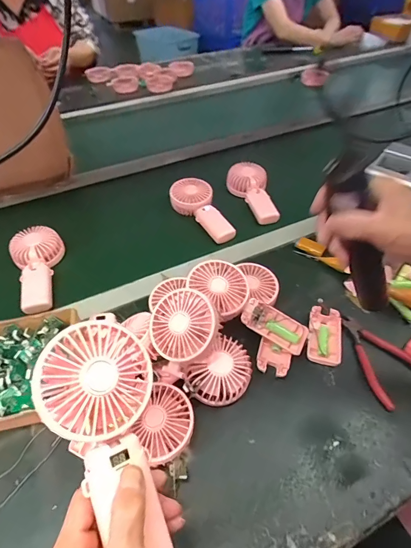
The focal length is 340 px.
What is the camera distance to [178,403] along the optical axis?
410mm

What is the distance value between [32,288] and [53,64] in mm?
958

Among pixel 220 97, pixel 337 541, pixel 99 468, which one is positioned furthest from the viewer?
pixel 220 97

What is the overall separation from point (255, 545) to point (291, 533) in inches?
1.55

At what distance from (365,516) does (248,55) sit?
1.491m

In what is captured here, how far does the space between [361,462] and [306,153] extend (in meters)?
0.799

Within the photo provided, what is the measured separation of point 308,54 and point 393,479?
1333 mm

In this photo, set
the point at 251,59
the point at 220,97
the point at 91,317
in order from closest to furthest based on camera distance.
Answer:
the point at 91,317, the point at 220,97, the point at 251,59

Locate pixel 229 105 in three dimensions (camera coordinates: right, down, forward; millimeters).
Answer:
(90, -632, 1270)

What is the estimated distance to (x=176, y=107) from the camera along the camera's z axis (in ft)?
3.850

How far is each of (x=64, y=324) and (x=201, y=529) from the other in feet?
1.004

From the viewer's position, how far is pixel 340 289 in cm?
59.9

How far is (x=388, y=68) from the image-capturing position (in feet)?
4.237

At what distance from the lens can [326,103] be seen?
1.291 metres

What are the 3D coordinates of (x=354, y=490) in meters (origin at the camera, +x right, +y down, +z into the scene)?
(0.167, 0.242, 0.378)

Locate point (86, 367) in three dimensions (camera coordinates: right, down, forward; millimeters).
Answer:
(-90, 71, 256)

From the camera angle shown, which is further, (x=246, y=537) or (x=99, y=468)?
(x=246, y=537)

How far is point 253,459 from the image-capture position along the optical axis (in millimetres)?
404

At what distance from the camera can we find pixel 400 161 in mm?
563

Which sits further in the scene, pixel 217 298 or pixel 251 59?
pixel 251 59

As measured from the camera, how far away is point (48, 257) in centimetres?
60.0

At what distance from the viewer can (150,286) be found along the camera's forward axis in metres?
0.573
